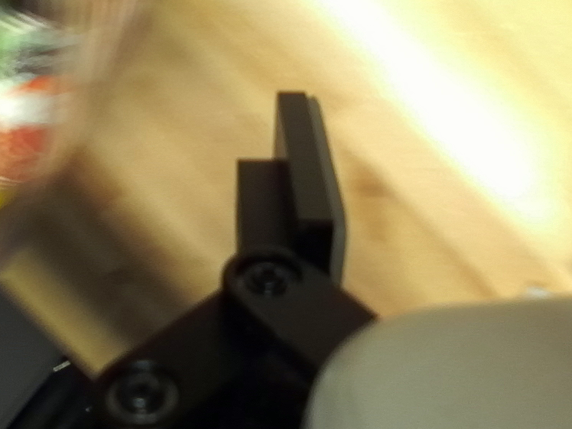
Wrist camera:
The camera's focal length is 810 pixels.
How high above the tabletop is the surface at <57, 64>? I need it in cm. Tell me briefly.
It's 16.4 cm up.

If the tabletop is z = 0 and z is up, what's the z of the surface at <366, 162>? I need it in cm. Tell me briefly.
It's 0.0 cm up.

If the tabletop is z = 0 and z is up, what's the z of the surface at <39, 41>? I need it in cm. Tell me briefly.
It's 16.6 cm up.

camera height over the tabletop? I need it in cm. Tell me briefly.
The camera is at 43.4 cm.

